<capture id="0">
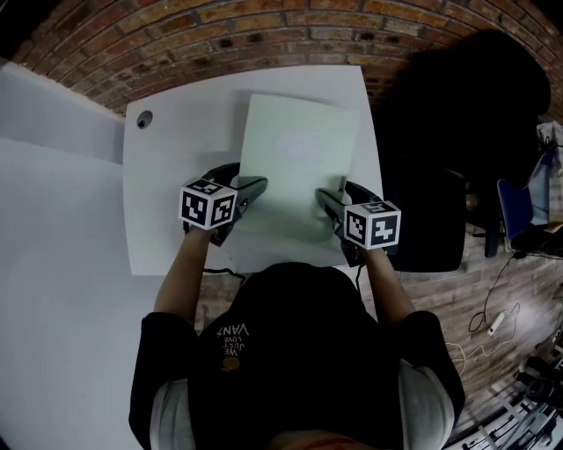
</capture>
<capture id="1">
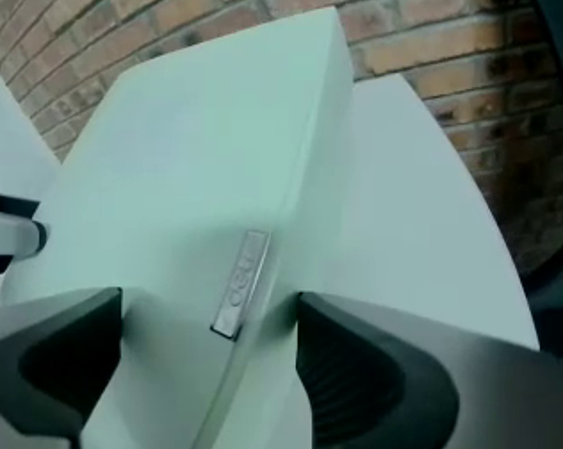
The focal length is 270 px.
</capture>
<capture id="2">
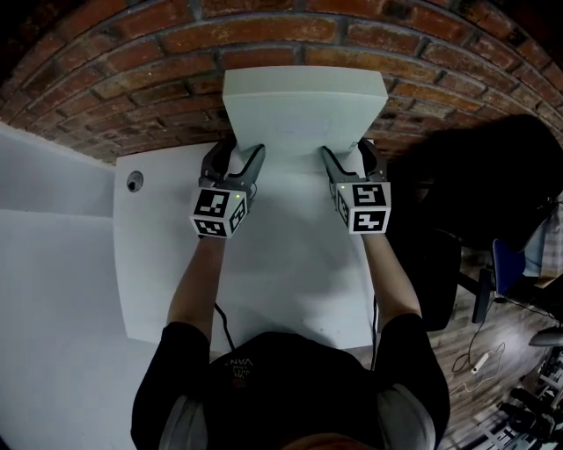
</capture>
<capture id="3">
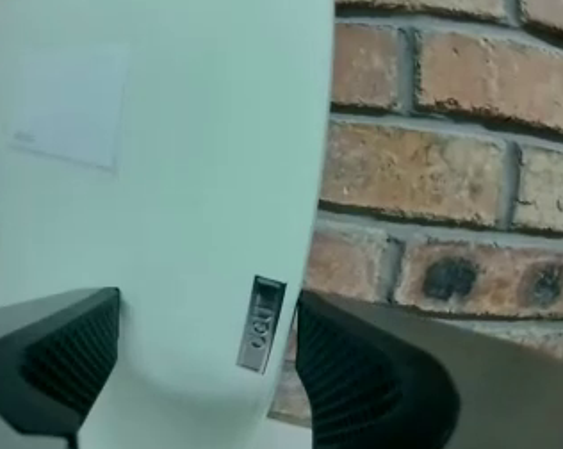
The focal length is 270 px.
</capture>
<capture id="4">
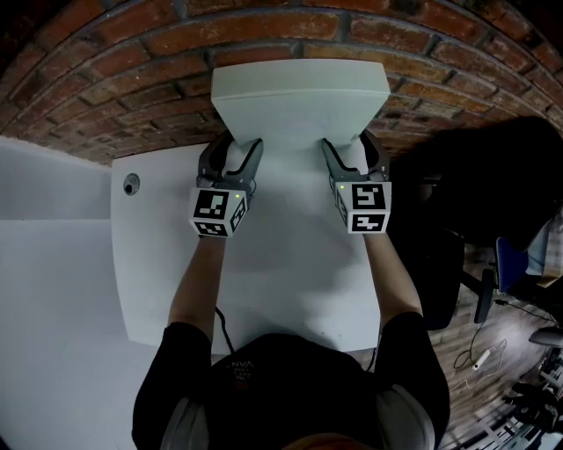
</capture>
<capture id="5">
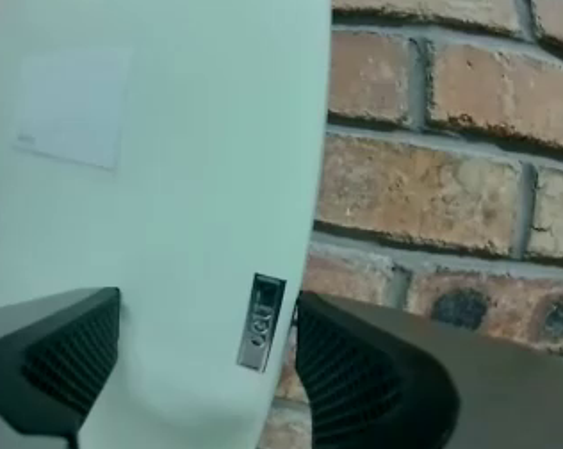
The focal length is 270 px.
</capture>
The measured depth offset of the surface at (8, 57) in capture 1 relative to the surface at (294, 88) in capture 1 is 25.1 cm.
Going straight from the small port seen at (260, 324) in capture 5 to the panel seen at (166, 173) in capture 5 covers 5.9 cm.
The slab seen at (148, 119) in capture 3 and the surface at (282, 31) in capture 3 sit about 5.4 cm from each other.
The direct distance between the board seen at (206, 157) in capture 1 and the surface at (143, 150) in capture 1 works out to 3.7 cm.
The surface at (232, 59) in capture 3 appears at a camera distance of 7.2 cm.
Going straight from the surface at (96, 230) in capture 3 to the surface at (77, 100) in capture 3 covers 5.4 cm.
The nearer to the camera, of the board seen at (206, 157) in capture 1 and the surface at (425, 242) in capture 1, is the board seen at (206, 157) in capture 1.
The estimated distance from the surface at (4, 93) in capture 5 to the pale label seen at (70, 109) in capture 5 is 5.7 cm.
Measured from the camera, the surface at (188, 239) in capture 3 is 8.6 cm away.
